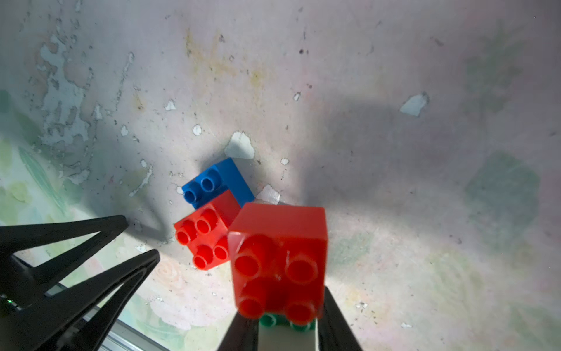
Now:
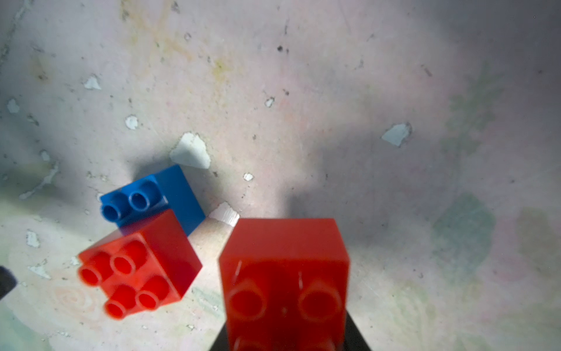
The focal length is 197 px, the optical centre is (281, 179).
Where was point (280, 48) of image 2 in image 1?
[301, 51]
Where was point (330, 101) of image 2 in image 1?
[347, 87]
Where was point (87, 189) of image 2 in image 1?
[170, 184]
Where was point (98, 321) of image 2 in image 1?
[181, 289]
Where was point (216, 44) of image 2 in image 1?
[251, 59]
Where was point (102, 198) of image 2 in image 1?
[182, 187]
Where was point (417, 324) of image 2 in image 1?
[462, 292]
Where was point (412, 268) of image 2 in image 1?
[448, 233]
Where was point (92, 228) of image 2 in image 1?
[174, 214]
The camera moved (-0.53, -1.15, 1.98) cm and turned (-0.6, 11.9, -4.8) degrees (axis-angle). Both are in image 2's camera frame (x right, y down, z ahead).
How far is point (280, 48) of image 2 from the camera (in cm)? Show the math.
Match in image 1: (301, 51)
Lens distortion: small, but non-square pixels can throw off triangulation
Estimated depth ≈ 8.5 cm
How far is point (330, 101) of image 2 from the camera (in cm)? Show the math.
Match in image 1: (347, 87)
Lens distortion: small, but non-square pixels can throw off triangulation
Estimated depth ≈ 8.9 cm
